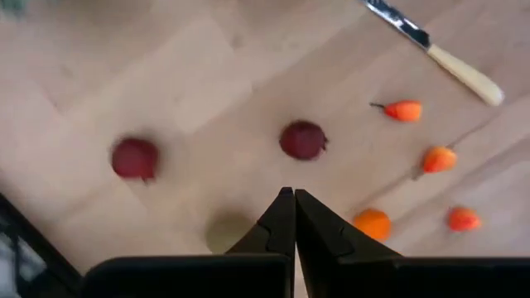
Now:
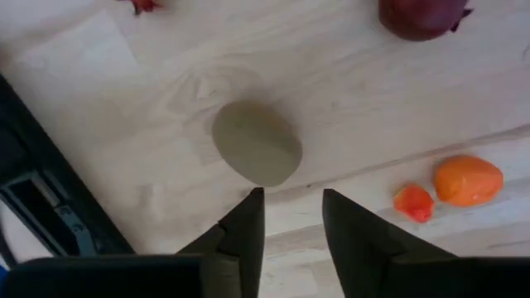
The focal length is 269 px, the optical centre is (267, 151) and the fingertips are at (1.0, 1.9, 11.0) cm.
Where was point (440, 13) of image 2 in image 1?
[308, 149]
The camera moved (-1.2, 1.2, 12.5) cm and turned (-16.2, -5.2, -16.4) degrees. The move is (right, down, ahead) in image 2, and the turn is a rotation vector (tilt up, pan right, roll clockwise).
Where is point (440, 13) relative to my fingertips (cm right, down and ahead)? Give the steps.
Match in image 1: (308, 149)
Lens distortion: small
With the camera's turn undone = (308, 149) rotated by (16.2, 5.2, 16.4) degrees = (345, 87)
Shift in x = 345 - 440 = -95 px
Pixels from centre = 345 - 267 = 78 px
Depth = (focal length × move right - pixels from centre × move ahead) / shift = (269 × (-1.2) - 78 × 12.5) / (-95) = (-322.8 - 975) / (-95) = -1297.8 / (-95) = 13.7 cm
Right of the camera ≈ 9.0 cm
Down from the camera ≈ -7.1 cm
Offset = (right, down, depth) - fingertips = (9.0, -7.1, 13.7) - (1.0, 1.9, 11.0) = (8.0, -9.0, 2.7) cm
If I closed now, would that point be between the fingertips? no
